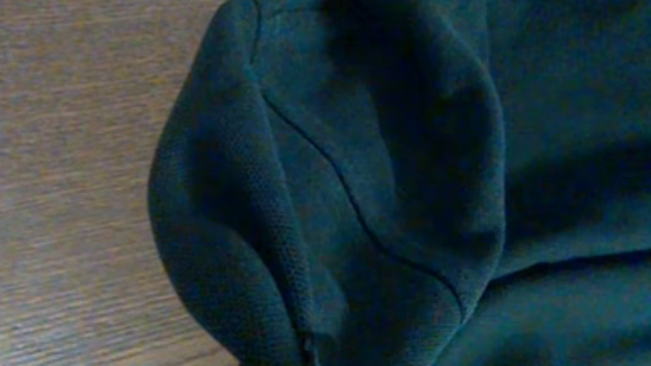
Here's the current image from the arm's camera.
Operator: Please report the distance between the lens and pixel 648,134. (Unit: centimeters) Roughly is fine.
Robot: around 25 cm
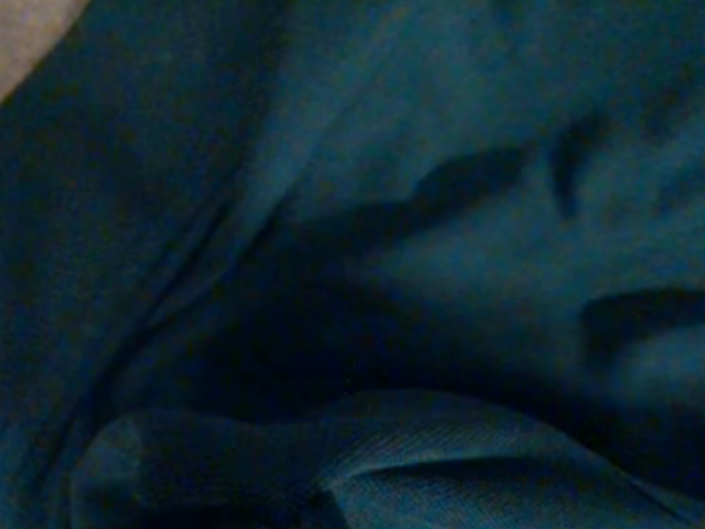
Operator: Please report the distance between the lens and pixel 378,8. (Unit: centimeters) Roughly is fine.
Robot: around 19 cm
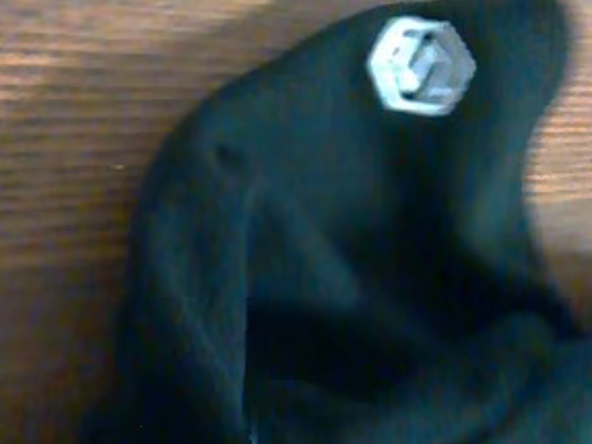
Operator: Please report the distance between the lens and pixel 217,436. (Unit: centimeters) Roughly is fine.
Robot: around 8 cm
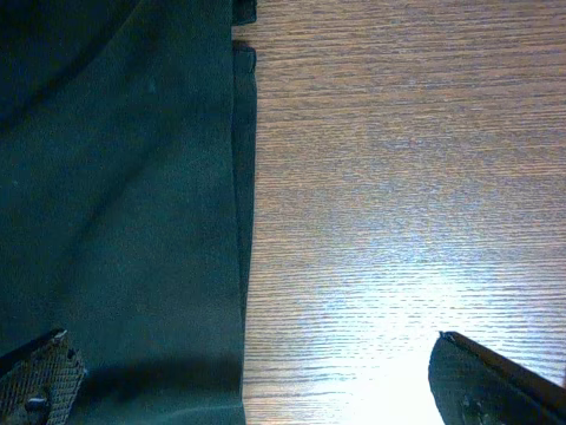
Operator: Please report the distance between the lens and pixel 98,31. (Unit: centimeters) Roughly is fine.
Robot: around 20 cm
